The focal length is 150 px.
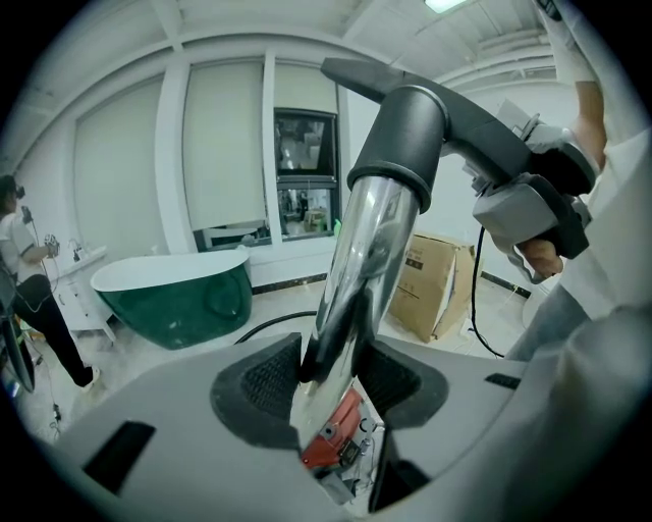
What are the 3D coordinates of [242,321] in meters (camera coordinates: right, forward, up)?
(-0.674, 1.072, -0.505)

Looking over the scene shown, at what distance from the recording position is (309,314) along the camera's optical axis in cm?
119.4

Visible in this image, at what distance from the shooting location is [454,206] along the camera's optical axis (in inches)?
56.59

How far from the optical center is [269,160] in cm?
117.8

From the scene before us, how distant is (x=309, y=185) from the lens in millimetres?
1593

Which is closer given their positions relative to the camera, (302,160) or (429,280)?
(429,280)

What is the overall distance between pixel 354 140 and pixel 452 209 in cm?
134.7

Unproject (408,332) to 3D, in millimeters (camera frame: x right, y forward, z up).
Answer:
(567, 967, -539)

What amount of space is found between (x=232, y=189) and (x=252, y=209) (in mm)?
270

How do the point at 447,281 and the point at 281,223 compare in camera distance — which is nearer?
the point at 447,281

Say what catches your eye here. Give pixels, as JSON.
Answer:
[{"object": "wand", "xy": [360, 268]}]

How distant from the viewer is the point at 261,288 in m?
1.472

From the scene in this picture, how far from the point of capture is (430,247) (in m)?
0.766

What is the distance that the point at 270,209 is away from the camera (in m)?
1.320

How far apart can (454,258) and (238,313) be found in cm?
143.8

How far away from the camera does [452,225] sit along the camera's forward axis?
1.515 metres

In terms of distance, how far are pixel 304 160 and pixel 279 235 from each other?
852 mm

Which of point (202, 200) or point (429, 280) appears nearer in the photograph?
point (429, 280)
